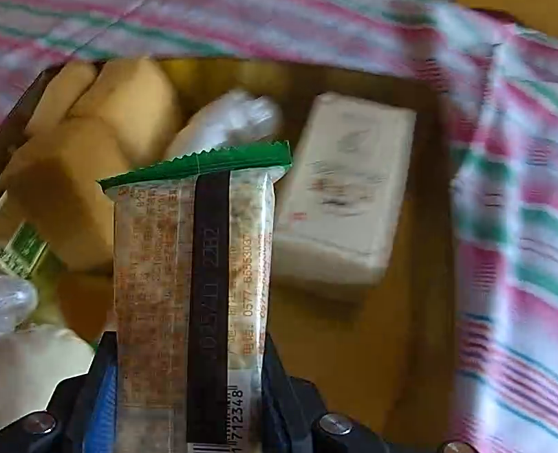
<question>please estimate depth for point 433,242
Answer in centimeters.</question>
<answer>roughly 22.0 centimetres</answer>
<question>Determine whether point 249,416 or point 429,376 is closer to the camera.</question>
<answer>point 249,416</answer>
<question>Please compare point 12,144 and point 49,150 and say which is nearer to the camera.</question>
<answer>point 49,150</answer>
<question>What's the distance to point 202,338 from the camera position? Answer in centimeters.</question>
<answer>roughly 9.9 centimetres</answer>
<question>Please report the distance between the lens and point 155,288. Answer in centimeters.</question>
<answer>roughly 10.3 centimetres</answer>
